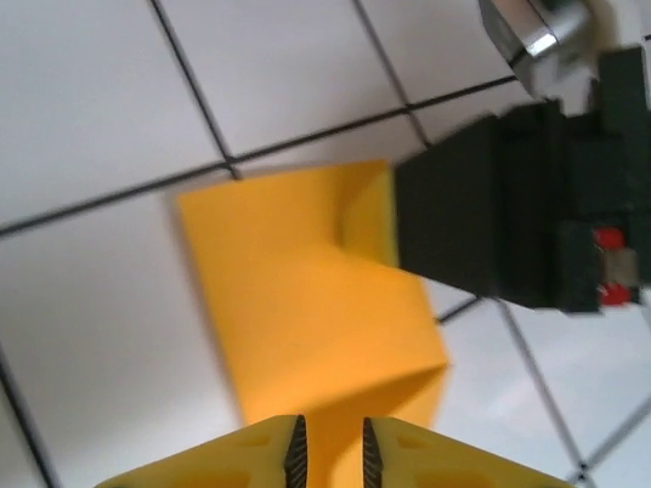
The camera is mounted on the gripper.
Input: What's the depth of the spot at pixel [598, 437] in this frame (centimeters)? No need to be exact.
Output: 24 cm
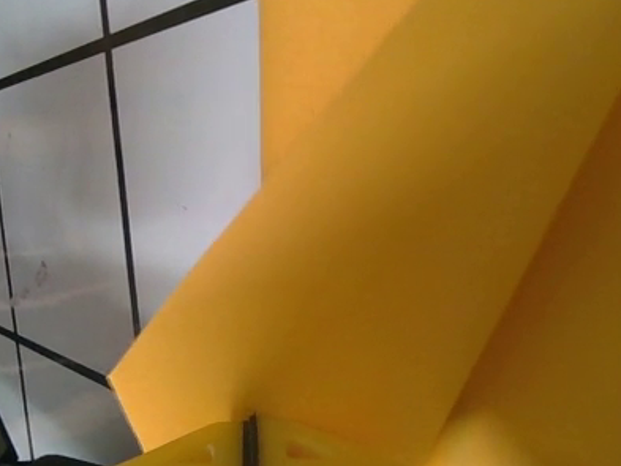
Input: What's the depth of the spot at pixel [11, 179] in this frame (centimeters)? No need to be exact.
Output: 22 cm
